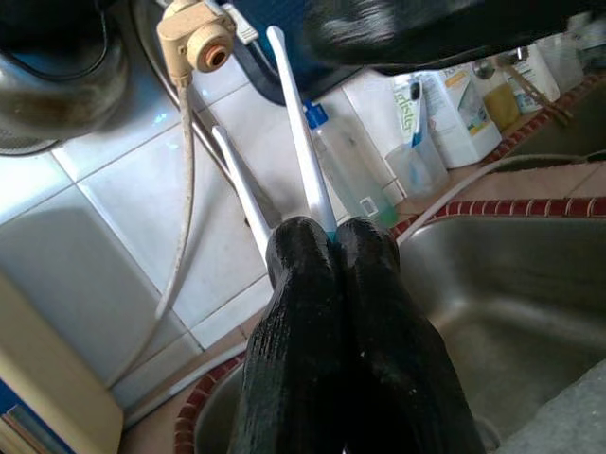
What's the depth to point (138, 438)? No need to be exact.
It's about 41 centimetres away.
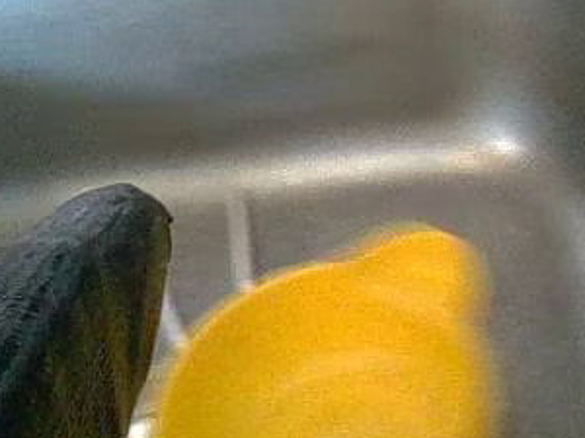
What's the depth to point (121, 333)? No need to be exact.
It's about 9 centimetres away.
